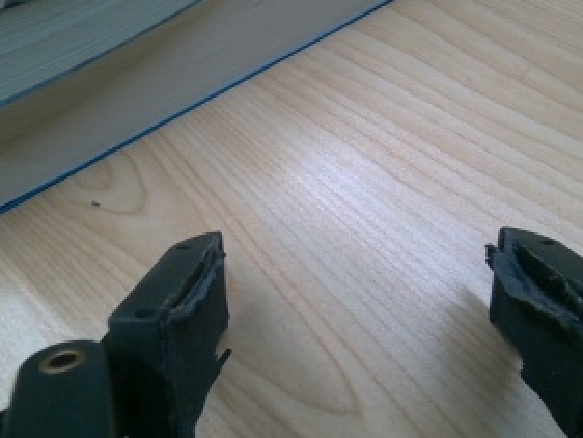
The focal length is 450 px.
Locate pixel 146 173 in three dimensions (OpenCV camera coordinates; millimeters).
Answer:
(-41, -13, 132)

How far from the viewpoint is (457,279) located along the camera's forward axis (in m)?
0.110

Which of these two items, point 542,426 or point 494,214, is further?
point 494,214

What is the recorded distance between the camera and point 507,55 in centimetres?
15.2

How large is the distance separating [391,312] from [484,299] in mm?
23

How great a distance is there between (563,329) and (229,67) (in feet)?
0.383

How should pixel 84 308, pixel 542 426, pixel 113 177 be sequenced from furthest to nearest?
pixel 113 177, pixel 84 308, pixel 542 426

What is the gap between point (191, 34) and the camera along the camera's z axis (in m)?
0.125

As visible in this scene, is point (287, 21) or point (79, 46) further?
point (287, 21)

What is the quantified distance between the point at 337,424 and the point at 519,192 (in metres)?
0.080

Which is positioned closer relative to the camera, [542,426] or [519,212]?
[542,426]

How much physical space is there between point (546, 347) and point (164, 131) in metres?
0.116

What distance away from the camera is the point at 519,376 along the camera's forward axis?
3.80 inches

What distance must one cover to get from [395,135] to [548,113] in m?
0.050

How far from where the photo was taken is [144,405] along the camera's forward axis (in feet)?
0.217

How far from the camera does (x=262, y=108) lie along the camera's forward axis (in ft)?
0.470

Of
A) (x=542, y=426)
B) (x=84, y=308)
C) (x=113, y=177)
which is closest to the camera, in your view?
(x=542, y=426)

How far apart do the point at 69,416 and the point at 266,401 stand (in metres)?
0.051

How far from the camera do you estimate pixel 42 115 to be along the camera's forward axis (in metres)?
0.116

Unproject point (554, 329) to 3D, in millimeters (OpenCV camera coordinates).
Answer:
(41, 17, 67)

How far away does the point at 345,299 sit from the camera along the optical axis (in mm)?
109

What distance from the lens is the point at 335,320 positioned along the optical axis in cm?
10.6

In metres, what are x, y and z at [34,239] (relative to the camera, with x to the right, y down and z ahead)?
(-0.067, 0.006, 0.122)
